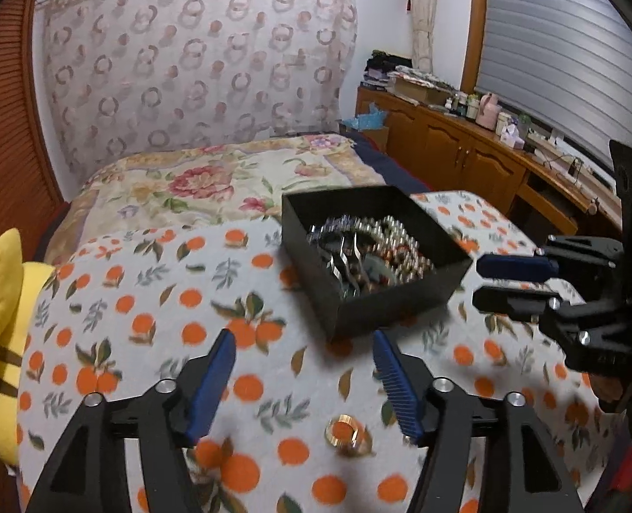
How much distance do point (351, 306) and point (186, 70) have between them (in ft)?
6.42

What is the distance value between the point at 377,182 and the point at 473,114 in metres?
1.12

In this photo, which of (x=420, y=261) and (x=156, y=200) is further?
(x=156, y=200)

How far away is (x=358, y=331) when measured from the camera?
0.20 metres

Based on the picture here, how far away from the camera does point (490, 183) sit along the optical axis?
1.18 meters

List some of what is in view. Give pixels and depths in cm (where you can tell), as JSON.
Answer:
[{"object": "orange-print cloth", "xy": [131, 317], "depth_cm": 18.7}, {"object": "gold ring", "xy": [341, 432]}, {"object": "floral bed", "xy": [183, 186], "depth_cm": 91.2}, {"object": "black open box", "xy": [397, 304], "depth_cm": 18.9}]

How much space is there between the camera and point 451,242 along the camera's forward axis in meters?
0.22

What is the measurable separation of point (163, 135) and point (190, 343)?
1933 mm

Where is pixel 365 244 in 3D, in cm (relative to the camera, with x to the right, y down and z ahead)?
(4.7, -1.1, 25.1)

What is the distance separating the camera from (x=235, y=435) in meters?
0.14

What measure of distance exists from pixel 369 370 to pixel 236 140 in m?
2.04

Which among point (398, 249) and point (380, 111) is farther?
point (380, 111)

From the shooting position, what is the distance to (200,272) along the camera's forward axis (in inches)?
9.22

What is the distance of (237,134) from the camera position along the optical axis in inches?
71.84

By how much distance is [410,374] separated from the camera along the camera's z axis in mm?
83

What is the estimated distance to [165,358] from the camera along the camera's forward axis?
0.17 metres

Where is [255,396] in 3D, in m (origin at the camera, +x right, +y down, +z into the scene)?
(-0.039, 0.093, 0.159)

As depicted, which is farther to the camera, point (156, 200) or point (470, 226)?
point (156, 200)
